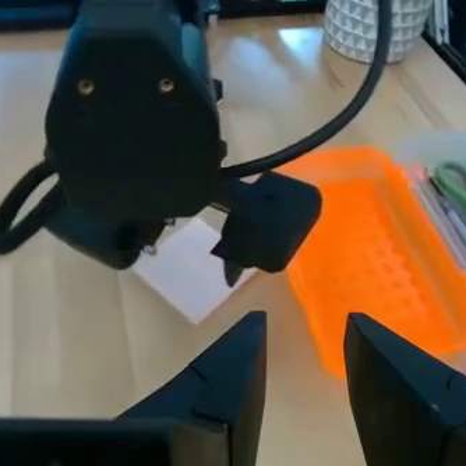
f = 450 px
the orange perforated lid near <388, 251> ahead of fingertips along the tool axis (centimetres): 28.9
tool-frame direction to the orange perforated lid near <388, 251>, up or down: down
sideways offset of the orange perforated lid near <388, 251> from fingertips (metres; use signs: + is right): 0.099
